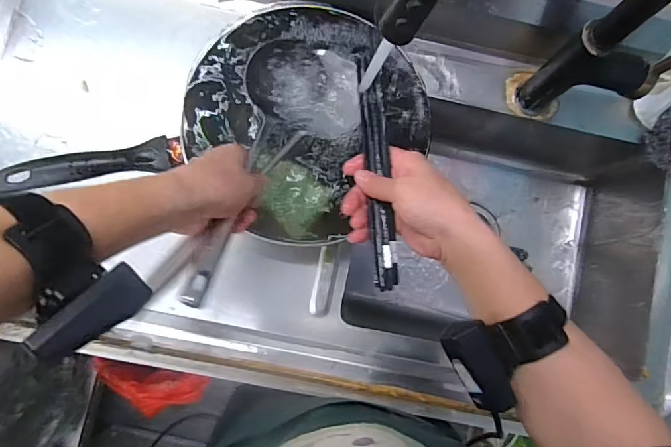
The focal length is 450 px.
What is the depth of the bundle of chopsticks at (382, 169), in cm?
43.7
